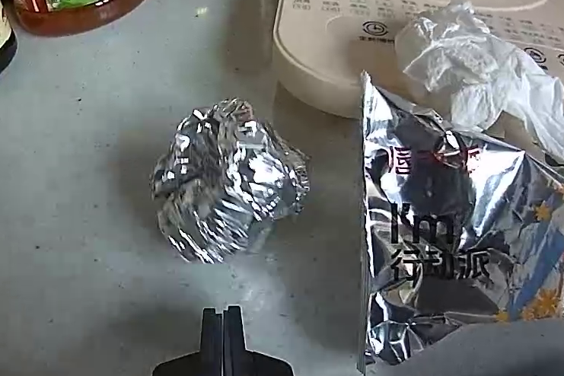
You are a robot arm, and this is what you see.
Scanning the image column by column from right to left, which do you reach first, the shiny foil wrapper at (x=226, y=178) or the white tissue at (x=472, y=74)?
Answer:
the white tissue
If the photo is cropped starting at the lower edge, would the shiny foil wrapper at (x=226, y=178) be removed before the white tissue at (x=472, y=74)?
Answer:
yes
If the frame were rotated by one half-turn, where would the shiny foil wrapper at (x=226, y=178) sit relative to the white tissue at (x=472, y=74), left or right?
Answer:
right
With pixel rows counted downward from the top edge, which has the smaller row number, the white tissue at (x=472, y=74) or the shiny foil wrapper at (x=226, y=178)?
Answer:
the white tissue
